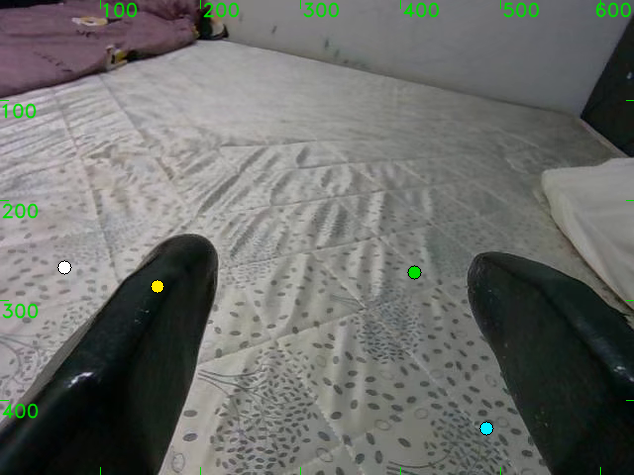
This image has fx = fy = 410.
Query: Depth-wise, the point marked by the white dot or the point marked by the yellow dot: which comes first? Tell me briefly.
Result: Should be the point marked by the yellow dot.
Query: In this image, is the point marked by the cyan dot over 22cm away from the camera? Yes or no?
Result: Yes.
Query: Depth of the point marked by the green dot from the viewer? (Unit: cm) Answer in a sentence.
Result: I'd estimate 44.3cm.
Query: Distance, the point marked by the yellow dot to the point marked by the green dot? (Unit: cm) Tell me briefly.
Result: ~39.5cm
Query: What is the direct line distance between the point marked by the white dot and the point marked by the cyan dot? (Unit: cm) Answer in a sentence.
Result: I'd say 38.1cm.
